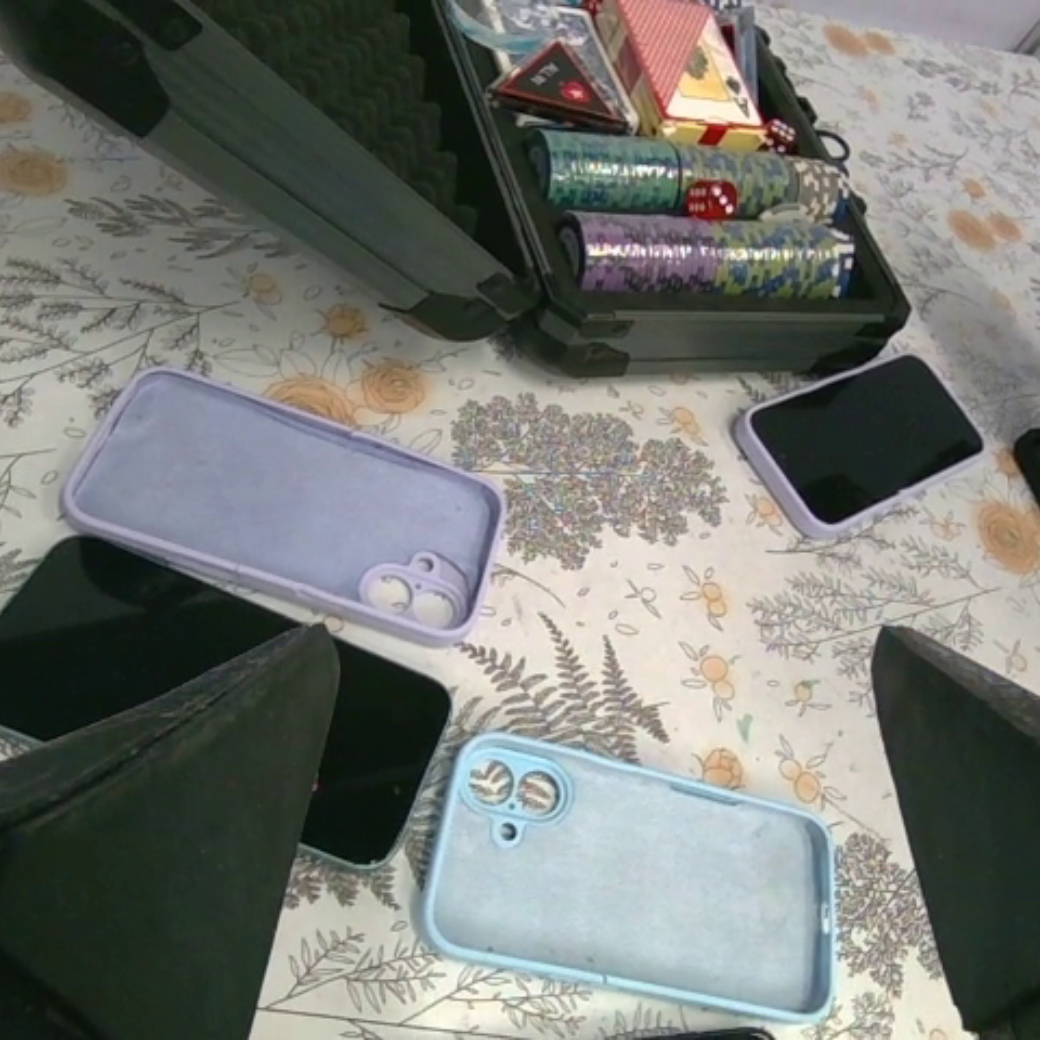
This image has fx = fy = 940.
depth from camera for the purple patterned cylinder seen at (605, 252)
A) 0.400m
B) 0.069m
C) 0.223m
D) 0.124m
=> A
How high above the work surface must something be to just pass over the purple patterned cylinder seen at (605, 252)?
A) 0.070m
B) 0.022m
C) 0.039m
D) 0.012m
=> A
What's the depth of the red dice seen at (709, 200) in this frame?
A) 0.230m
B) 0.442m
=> B
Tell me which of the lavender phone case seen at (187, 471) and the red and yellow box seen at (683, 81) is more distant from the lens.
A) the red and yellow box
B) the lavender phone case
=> A
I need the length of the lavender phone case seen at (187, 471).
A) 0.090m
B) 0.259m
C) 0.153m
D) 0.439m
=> C
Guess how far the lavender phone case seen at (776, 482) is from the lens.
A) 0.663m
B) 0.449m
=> B
